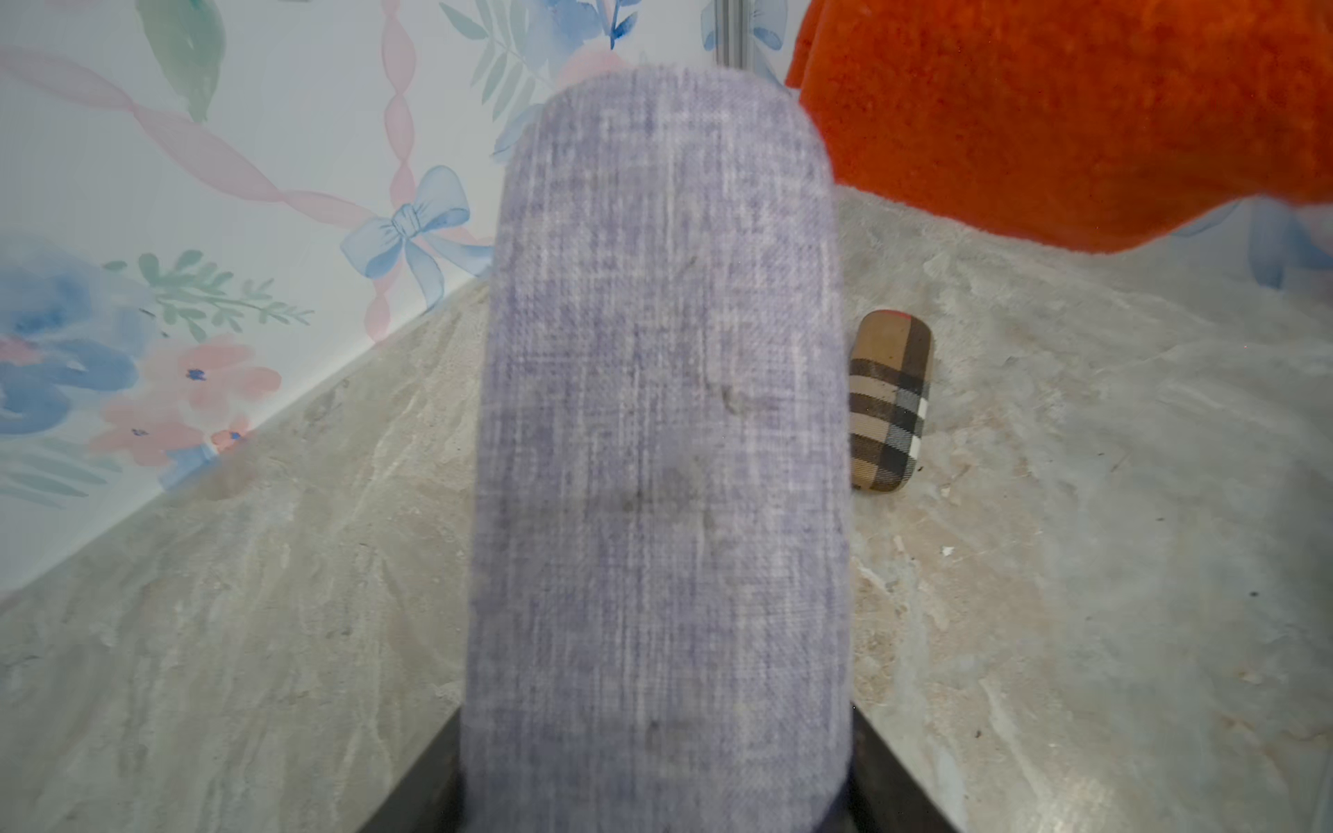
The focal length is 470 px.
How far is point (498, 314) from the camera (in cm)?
7.1
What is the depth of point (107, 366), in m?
0.40
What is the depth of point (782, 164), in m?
0.07
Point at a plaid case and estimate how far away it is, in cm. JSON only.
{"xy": [895, 345], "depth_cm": 37.0}
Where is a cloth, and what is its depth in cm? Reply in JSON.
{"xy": [659, 637], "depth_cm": 6.2}
